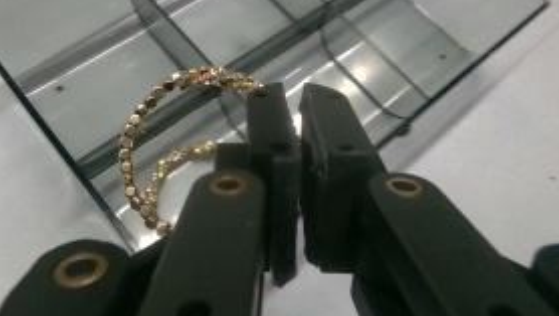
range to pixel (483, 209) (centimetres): 18.7
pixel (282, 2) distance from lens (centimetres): 21.0
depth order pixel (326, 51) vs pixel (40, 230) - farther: pixel (326, 51)
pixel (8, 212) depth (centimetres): 15.5
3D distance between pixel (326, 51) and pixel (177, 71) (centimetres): 6.8
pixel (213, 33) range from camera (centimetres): 20.0
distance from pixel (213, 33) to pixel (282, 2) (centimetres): 3.7
